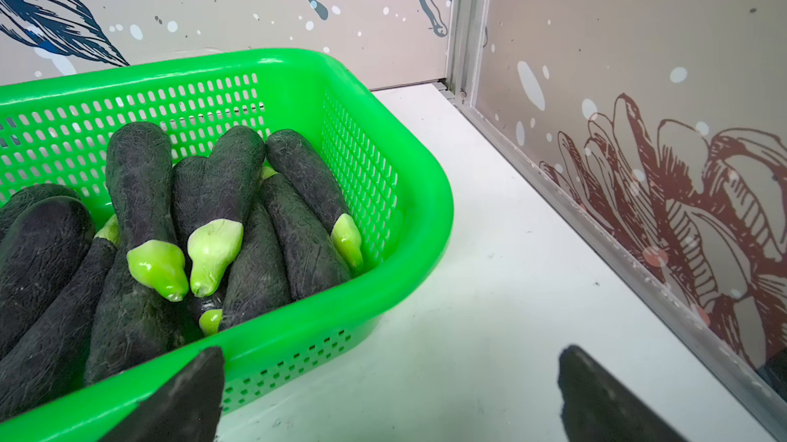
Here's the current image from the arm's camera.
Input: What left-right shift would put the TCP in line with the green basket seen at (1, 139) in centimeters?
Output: Left: 28.7 cm
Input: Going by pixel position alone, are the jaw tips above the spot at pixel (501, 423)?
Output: Yes
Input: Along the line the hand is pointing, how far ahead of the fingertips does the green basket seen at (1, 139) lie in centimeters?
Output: Roughly 16.3 cm
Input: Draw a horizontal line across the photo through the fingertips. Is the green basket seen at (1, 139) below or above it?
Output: Above
